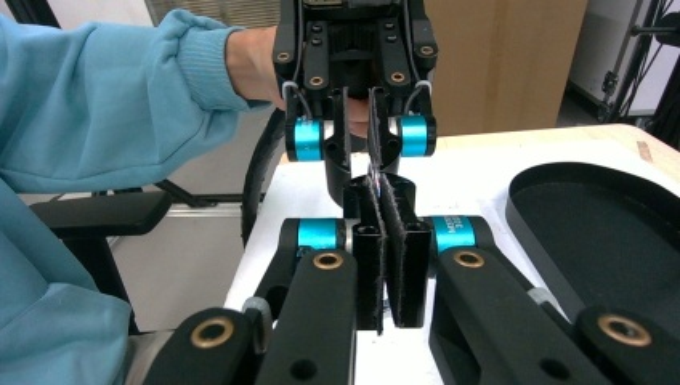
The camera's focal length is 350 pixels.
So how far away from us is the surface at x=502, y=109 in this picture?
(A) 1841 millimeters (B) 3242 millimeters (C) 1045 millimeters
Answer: (A)
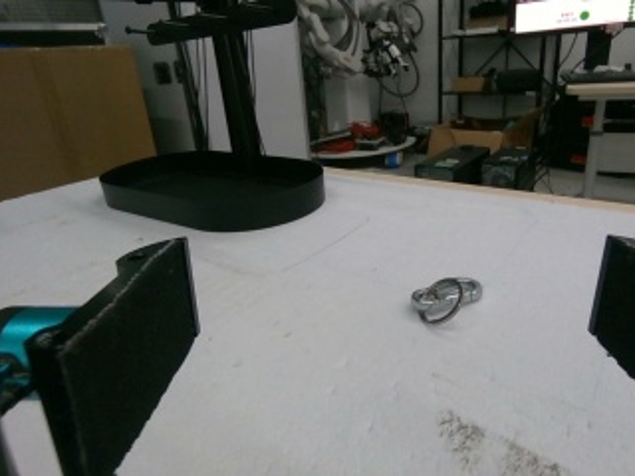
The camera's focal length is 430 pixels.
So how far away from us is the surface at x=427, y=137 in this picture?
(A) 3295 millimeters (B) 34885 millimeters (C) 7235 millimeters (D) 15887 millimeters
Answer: (A)
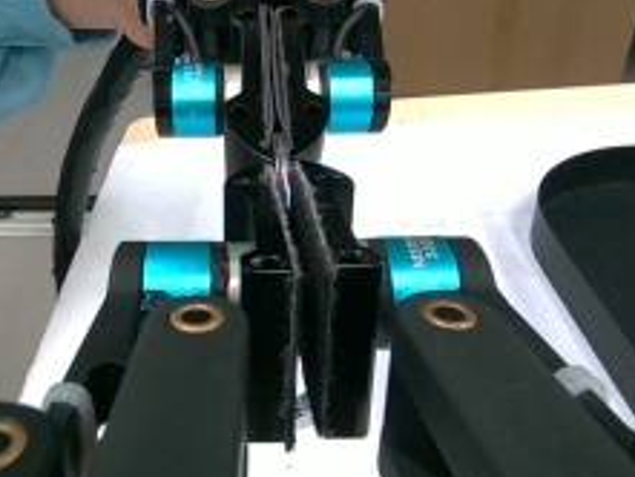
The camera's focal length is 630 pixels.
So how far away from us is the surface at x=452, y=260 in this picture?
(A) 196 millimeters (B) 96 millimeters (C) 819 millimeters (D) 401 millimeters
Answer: (B)
